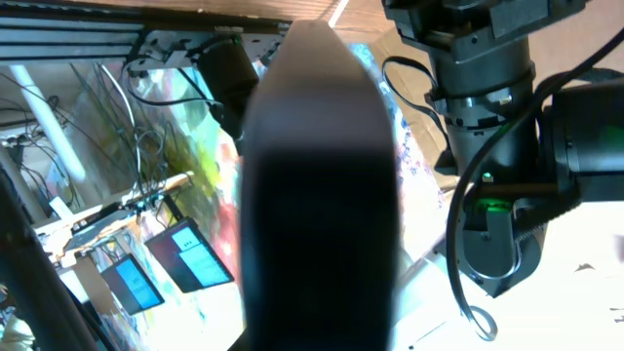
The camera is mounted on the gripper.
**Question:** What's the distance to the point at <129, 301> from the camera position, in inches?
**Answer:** 80.5 inches

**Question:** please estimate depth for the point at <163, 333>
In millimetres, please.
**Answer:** 2312 millimetres

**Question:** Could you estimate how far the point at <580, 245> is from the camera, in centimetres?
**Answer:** 71.3 centimetres

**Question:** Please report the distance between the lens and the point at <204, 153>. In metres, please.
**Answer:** 1.403 metres

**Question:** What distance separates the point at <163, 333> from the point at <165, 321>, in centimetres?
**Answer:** 17.6 centimetres

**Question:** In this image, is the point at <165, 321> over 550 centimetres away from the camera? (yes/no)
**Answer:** no

